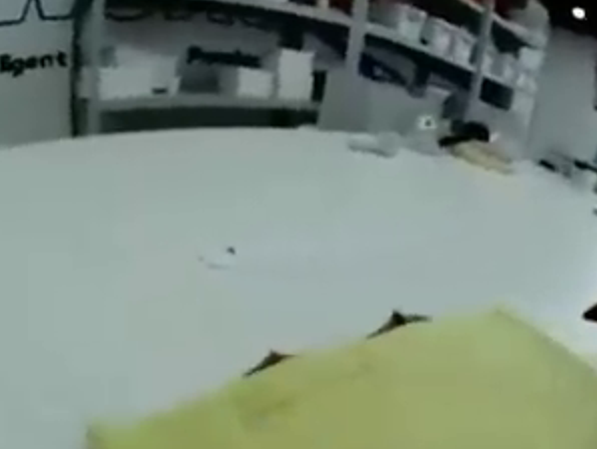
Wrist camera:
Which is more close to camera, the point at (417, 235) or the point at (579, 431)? point at (579, 431)
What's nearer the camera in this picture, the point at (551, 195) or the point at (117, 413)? point at (117, 413)
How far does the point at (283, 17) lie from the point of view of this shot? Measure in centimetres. 272
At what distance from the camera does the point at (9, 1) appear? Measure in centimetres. 170
